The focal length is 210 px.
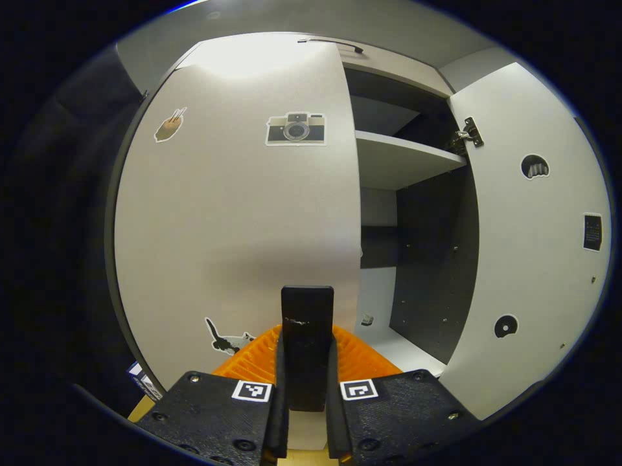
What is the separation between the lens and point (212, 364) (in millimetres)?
145

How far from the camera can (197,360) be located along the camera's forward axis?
0.143 metres

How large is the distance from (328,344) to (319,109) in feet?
0.698

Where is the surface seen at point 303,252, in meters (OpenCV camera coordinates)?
(-0.005, 0.016, 0.151)

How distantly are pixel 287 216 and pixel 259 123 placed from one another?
99 millimetres

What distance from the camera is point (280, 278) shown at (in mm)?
149

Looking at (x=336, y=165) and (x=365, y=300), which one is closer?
(x=336, y=165)

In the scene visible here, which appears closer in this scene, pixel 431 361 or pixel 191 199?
pixel 191 199

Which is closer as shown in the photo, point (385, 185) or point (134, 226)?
point (134, 226)

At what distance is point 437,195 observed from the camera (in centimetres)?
35.0

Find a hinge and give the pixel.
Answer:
(470, 134)

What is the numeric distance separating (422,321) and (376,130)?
54.1cm

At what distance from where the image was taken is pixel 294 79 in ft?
0.524

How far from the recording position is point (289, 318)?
0.359ft

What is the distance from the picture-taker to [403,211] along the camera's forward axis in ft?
1.598

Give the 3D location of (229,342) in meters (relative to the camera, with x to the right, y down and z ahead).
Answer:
(-0.070, 0.107, 0.146)

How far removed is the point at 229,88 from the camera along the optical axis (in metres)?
0.156

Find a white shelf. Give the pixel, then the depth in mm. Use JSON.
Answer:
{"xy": [402, 158], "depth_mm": 289}

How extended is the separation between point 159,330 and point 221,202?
0.158 metres
